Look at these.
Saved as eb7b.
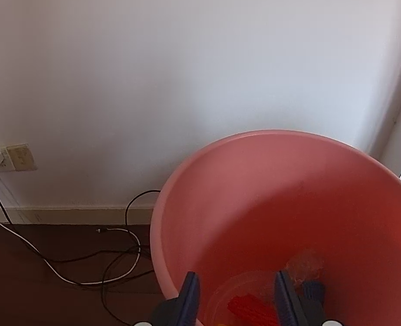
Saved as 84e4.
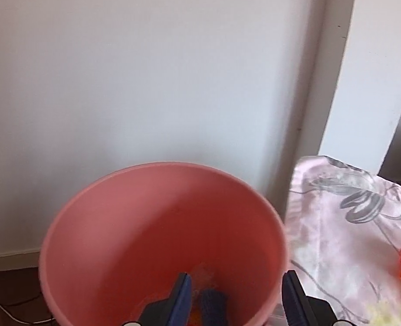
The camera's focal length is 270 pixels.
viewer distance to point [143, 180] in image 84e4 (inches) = 12
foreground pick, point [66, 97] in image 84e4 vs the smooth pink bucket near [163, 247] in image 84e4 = smooth pink bucket near [163, 247] in image 84e4
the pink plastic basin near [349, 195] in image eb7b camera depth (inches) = 9
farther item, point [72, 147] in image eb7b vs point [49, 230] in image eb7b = point [49, 230] in image eb7b
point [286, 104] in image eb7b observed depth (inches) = 23
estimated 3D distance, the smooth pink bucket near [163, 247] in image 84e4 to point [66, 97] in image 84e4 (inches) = 16
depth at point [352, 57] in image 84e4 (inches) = 19
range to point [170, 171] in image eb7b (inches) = 28
